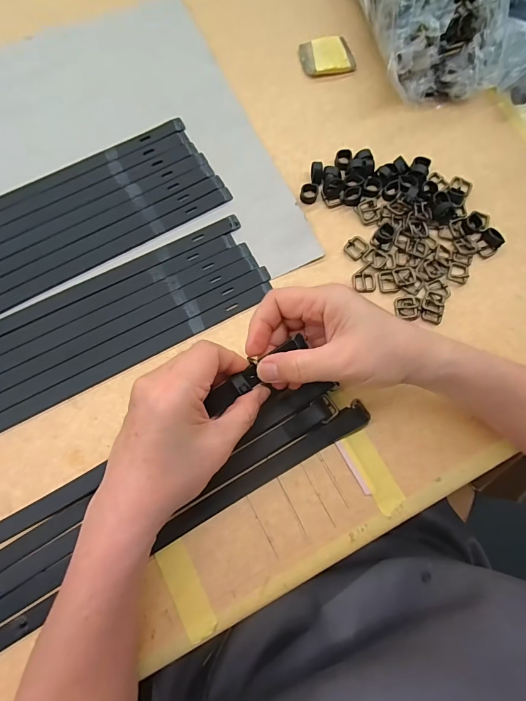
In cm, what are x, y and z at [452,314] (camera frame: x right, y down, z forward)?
(18.1, -3.4, 35.9)

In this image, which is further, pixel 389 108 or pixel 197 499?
pixel 389 108

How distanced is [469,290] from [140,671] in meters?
0.42

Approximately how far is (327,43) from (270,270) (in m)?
0.29

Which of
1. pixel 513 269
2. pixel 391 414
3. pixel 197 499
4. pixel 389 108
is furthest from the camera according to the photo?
pixel 389 108

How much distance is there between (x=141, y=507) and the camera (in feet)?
0.72

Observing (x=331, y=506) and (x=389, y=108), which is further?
(x=389, y=108)

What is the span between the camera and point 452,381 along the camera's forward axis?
0.895 feet

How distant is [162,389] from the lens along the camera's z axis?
0.736 ft

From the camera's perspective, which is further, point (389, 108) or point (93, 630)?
point (389, 108)

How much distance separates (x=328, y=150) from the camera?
1.326 feet

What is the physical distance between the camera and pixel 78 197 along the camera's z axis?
377 mm

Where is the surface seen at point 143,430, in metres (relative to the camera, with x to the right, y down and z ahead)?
(-0.072, 0.048, 0.225)

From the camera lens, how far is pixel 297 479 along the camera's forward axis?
316 millimetres

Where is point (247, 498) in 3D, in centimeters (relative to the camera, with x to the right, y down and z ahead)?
(-1.3, 12.3, 31.2)

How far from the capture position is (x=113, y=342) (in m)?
0.35

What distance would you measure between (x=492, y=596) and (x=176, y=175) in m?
0.44

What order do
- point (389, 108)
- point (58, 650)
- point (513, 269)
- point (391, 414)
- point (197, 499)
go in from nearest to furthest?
point (58, 650) → point (197, 499) → point (391, 414) → point (513, 269) → point (389, 108)

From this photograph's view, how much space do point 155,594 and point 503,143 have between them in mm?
564

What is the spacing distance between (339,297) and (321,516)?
0.592 feet

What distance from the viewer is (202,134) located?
1.322 feet

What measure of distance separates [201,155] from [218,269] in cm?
13.2

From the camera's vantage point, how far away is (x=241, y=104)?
41.4 cm
